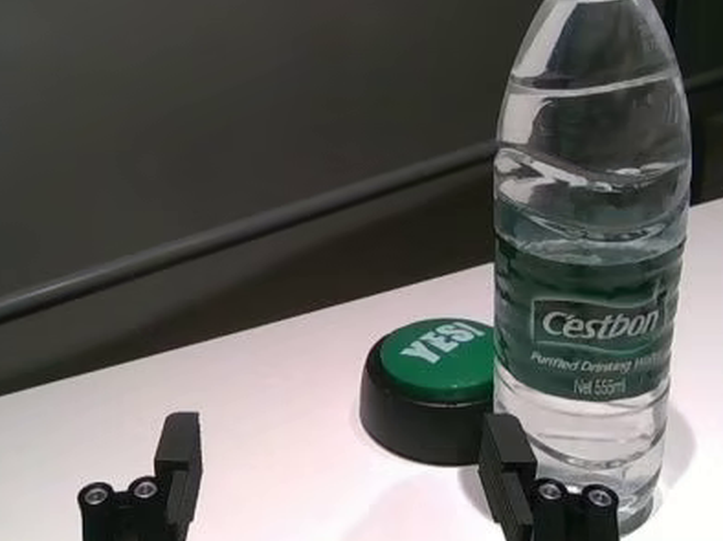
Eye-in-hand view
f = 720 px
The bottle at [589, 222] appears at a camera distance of 227mm.
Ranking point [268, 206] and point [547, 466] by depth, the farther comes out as point [268, 206].
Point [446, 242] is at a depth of 1107mm.
